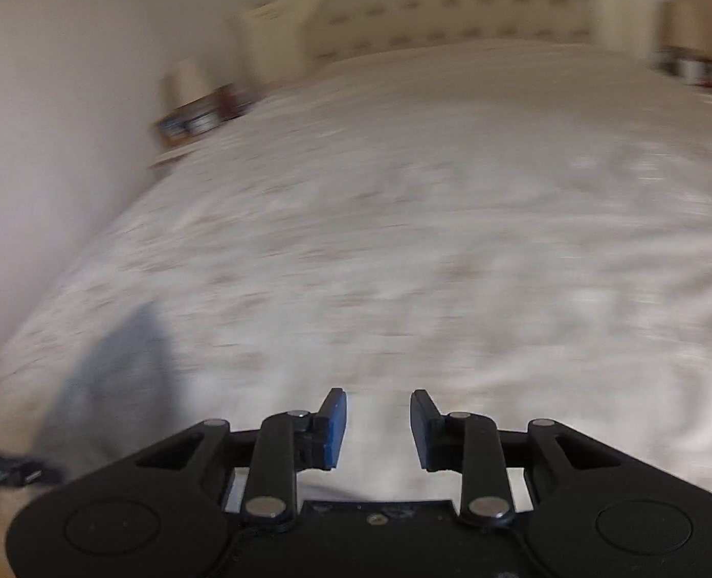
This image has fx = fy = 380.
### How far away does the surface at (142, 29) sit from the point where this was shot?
The camera is 1492 mm from the surface at (142, 29).

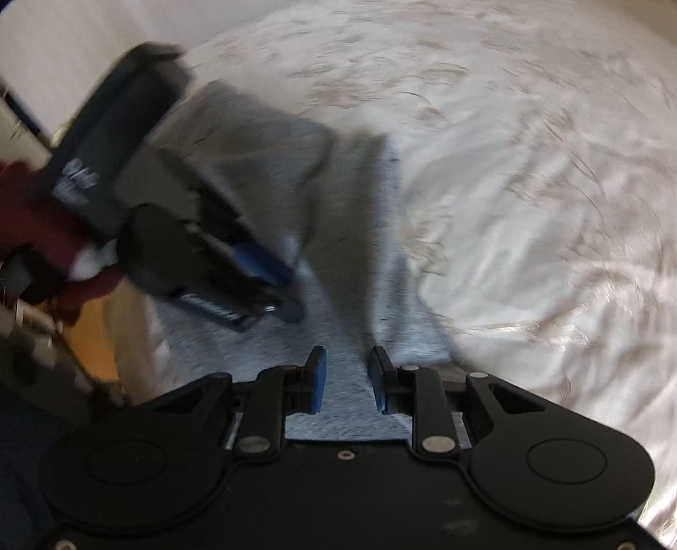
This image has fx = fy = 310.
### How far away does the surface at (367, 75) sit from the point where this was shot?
The camera is 324 mm from the surface at (367, 75).

